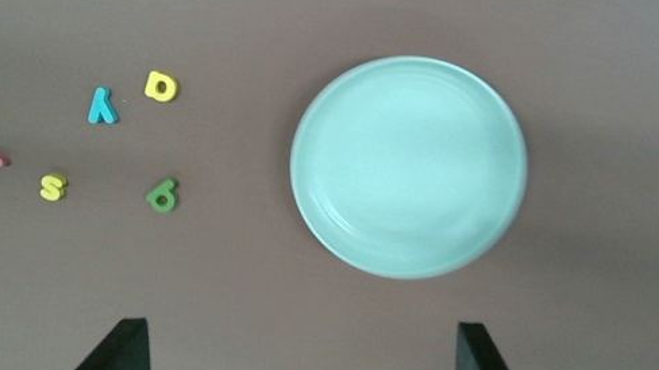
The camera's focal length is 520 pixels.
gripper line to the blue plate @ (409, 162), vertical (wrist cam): Up: 0.8 centimeters.
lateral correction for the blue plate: Right.
